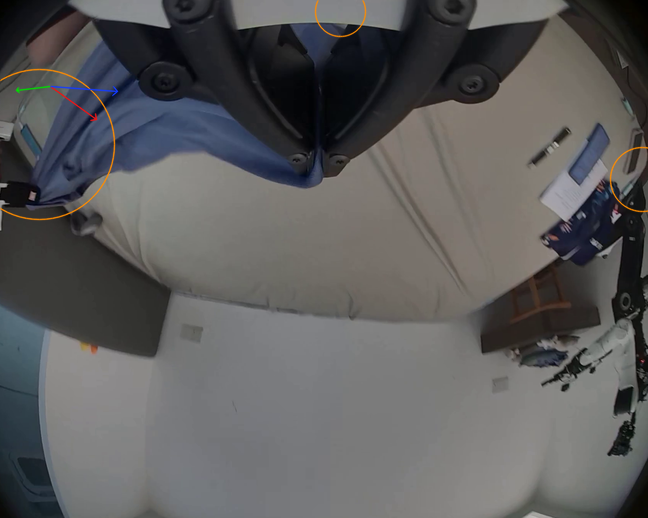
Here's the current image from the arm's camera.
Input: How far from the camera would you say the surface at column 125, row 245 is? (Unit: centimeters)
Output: The distance between the lens and the surface at column 125, row 245 is 74.5 cm.
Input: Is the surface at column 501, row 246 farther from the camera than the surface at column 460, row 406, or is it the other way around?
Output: Of the surface at column 501, row 246 and the surface at column 460, row 406, the more distant from the viewpoint is the surface at column 460, row 406.
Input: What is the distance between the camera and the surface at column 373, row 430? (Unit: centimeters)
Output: In camera coordinates, the surface at column 373, row 430 has a depth of 98.8 cm.
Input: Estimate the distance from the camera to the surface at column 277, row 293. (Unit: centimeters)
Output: From the lens, the surface at column 277, row 293 is about 106.4 cm away.
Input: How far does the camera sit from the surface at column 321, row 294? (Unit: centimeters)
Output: Measured from the camera, the surface at column 321, row 294 is 101.4 cm away.
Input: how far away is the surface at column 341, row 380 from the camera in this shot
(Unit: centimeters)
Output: The distance from the camera to the surface at column 341, row 380 is 114.2 cm.
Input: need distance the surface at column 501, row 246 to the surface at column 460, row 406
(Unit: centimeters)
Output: The segment joining the surface at column 501, row 246 and the surface at column 460, row 406 has a length of 114.9 cm.
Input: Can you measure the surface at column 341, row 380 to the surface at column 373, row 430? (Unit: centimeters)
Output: The distance from the surface at column 341, row 380 to the surface at column 373, row 430 is 37.3 cm.
